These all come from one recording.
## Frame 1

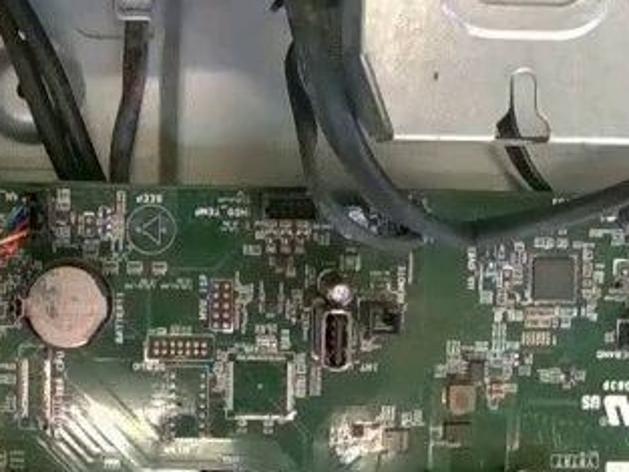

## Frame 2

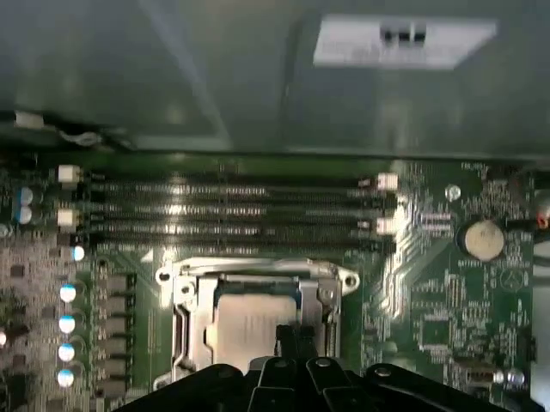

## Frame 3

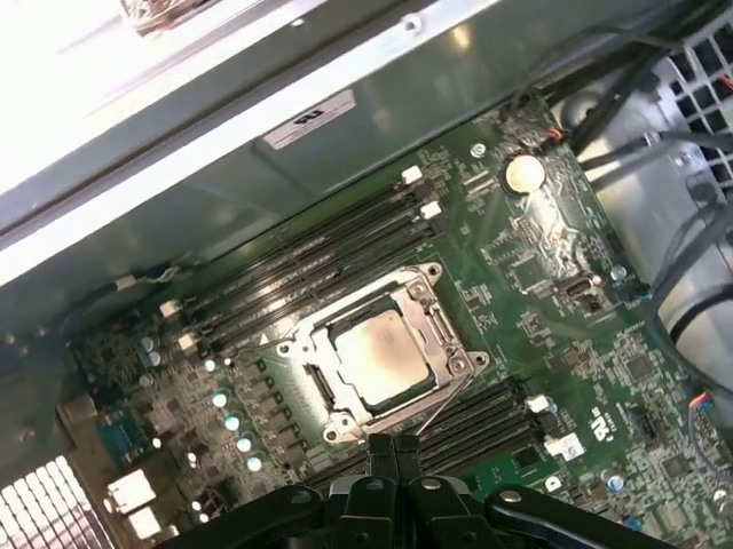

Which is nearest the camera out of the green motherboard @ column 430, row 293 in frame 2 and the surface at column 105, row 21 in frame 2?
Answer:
The surface at column 105, row 21 in frame 2 is the nearer one.
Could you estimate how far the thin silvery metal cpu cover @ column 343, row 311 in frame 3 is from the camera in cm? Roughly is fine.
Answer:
Looks like 25 centimeters.
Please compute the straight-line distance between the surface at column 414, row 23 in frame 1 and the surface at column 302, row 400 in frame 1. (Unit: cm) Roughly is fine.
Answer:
It's about 12 centimeters.
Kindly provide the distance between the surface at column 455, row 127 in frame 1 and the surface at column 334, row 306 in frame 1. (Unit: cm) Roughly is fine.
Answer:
About 8 centimeters, straight-line.
